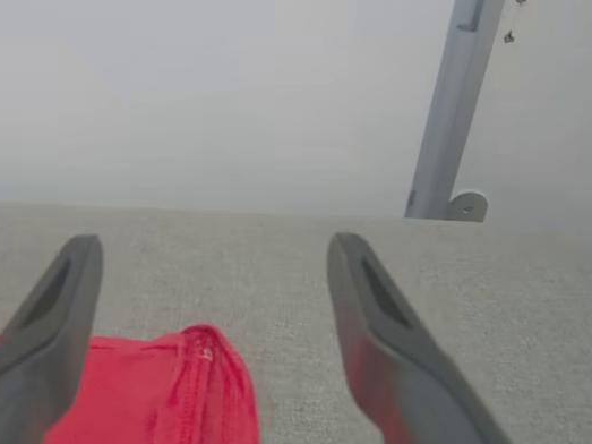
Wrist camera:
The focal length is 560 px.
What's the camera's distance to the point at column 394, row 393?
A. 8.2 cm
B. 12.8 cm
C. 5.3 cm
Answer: A.
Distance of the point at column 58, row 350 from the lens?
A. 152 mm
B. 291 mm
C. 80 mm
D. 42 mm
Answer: C.
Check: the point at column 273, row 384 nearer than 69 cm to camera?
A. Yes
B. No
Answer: A.
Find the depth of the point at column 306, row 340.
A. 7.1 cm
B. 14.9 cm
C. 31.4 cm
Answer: C.
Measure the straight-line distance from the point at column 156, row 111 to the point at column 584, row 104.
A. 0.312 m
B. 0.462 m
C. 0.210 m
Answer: B.
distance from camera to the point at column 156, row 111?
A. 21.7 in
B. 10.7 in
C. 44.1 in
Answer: A.
